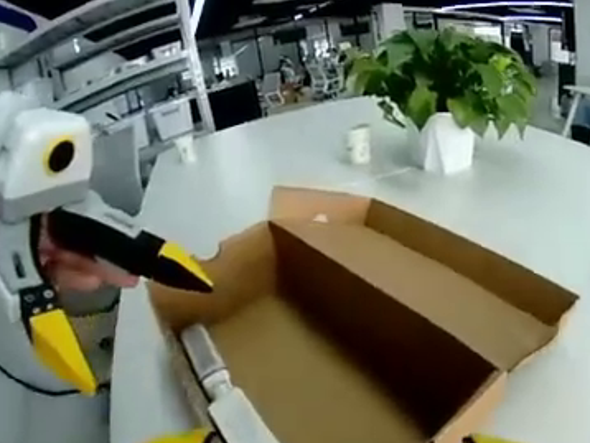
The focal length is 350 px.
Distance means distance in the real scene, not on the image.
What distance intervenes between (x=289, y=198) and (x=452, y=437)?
1.008ft

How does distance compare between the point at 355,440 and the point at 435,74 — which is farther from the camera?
the point at 435,74

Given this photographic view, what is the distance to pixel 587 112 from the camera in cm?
285.4

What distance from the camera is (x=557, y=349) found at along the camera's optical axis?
24.2cm

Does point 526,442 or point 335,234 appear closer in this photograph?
point 526,442

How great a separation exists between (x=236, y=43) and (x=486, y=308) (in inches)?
259.30

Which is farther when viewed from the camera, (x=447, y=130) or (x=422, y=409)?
(x=447, y=130)

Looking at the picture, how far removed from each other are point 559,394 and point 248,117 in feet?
9.203

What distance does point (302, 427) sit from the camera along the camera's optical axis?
0.240 metres

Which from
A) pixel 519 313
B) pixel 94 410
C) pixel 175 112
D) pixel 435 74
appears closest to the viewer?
pixel 519 313

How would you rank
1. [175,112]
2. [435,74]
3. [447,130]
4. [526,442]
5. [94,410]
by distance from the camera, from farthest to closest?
[175,112], [447,130], [435,74], [94,410], [526,442]

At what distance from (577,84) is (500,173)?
212.99 inches

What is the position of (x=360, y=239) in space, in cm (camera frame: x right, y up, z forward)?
(7.3, -2.0, 38.8)

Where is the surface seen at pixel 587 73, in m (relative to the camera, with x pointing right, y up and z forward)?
(4.211, 2.509, 3.506)

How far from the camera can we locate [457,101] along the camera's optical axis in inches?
20.74

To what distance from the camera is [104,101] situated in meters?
2.441

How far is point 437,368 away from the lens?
0.677 ft

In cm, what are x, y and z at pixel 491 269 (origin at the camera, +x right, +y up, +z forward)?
(20.2, -4.5, 31.4)

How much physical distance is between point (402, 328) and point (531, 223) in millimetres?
357

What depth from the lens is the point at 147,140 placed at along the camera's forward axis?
2217 millimetres

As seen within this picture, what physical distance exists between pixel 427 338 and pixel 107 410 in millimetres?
340

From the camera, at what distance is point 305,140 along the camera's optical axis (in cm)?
107.0

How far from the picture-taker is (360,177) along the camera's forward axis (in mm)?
704
